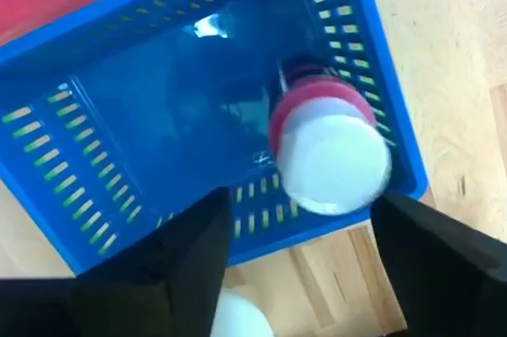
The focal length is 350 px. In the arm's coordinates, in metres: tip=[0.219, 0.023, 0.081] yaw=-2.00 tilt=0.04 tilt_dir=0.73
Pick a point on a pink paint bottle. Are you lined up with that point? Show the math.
Pink paint bottle: pixel (326, 147)
Spot straight below the gripper: (301, 123)
Gap right in the image ≈ 0.003 m
Gap up in the image ≈ 0.025 m, ignoring height (the point only appears below the landing spot because of the viewpoint)
Image right, in the arm's axes = (cos(yaw), sin(yaw)) = (cos(-2.00), sin(-2.00)) = (-0.416, -0.909)
Image up, in the arm's axes = (-sin(yaw), cos(yaw)) = (0.909, -0.416)
Move = gap right * image right + gap up * image up = 0.003 * (-0.416, -0.909) + 0.025 * (0.909, -0.416) = (0.021, -0.013) m
Goal = tip + move = (0.219, 0.023) + (0.021, -0.013) = (0.240, 0.010) m
Length of the move = sqrt(0.021^2 + (-0.013)^2) = 0.025 m
Lined up (within 0.02 m)? 0.025 >= 0.02, so no
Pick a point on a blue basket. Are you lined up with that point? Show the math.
Blue basket: pixel (27, 115)
Spot straight below the gripper: (301, 123)
Gap right in the image ≈ -0.118 m
Gap up in the image ≈ 0.015 m
Image right, in the arm's axes = (cos(yaw), sin(yaw)) = (cos(-2.00), sin(-2.00)) = (-0.416, -0.909)
Image up, in the arm's axes = (-sin(yaw), cos(yaw)) = (0.909, -0.416)
Move = gap right * image right + gap up * image up = -0.118 * (-0.416, -0.909) + 0.015 * (0.909, -0.416) = (0.063, 0.101) m
Goal = tip + move = (0.219, 0.023) + (0.063, 0.101) = (0.282, 0.124) m
Length of the move = sqrt(0.063^2 + 0.101^2) = 0.119 m
Lined up (within 0.02 m)? 0.119 >= 0.02, so no
